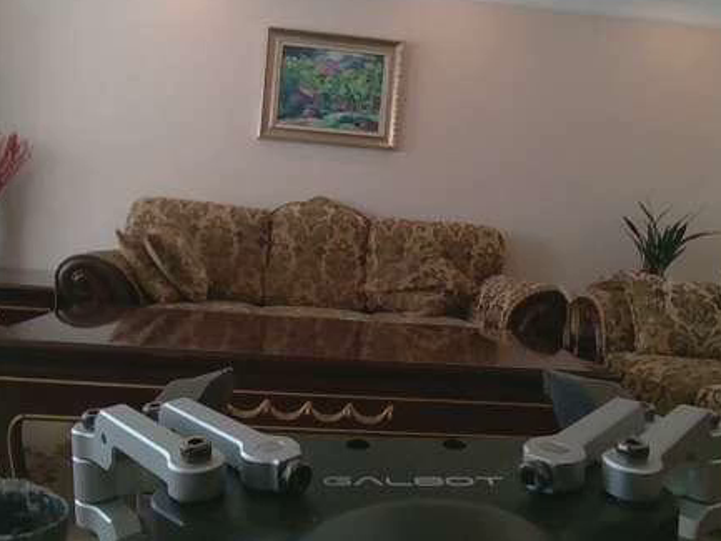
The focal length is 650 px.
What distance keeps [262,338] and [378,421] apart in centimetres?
42.3

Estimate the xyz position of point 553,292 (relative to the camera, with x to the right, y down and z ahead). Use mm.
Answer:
(865, 95, 2939)

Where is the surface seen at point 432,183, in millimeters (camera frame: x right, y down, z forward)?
(422, -515, 3852)

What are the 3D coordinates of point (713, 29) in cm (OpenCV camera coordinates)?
(221.8, -151.8, 399.7)

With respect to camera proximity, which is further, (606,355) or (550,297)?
(550,297)

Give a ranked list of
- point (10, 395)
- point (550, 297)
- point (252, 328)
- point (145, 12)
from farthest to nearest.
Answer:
point (145, 12)
point (550, 297)
point (252, 328)
point (10, 395)

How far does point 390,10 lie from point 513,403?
9.046ft

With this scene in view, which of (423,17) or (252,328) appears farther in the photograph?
(423,17)

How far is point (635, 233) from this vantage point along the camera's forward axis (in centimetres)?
376.5

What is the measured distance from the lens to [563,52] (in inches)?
153.46

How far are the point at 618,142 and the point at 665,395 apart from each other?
7.339ft

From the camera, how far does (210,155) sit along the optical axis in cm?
371.5

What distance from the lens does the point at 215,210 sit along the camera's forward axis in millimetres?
3461

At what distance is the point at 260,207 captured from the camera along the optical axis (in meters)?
3.759

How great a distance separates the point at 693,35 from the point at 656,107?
0.524 metres

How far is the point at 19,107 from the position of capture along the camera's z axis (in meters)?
3.588

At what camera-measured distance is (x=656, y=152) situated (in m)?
3.981

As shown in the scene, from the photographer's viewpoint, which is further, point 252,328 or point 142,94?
point 142,94

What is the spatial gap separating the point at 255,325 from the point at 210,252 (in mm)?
1307

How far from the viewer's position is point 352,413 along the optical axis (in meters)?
1.756

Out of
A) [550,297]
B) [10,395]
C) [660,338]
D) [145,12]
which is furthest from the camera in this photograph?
[145,12]

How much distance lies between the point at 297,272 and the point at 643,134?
230.0 cm

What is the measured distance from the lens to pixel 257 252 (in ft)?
11.352
